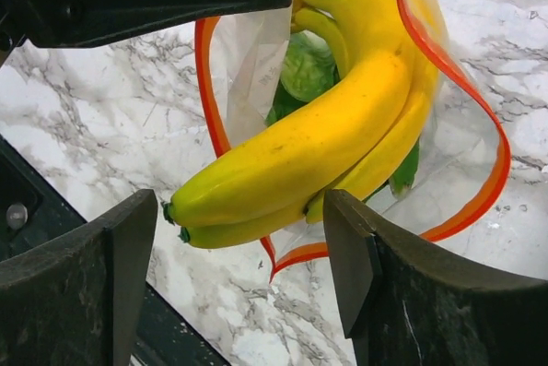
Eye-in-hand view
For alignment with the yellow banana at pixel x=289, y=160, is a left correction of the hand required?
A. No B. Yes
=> A
